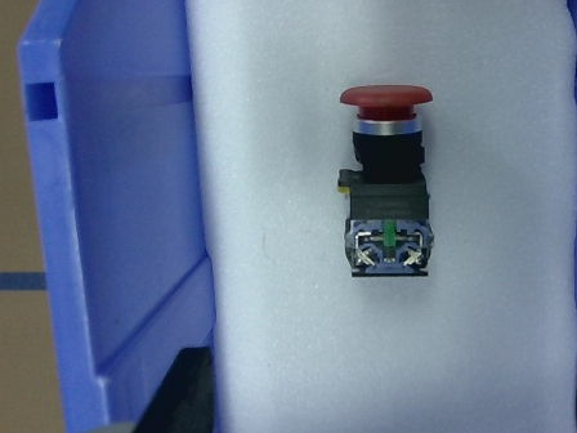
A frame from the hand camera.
Q: Does the hand's line of travel pass the white foam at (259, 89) at a distance of 4 centimeters or less?
A: No
Q: In the wrist camera's image, what's the vertical gap between the red button and the gripper's pointing direction, in cm? Tell me briefly.
A: Approximately 2.2 centimeters up.
Q: After going 24 centimeters forward, am I still short of the white foam?
A: No
Q: how far do I still have to push forward to be even with the red button
Measure in cm. Tell me briefly.
A: Approximately 8.6 centimeters.
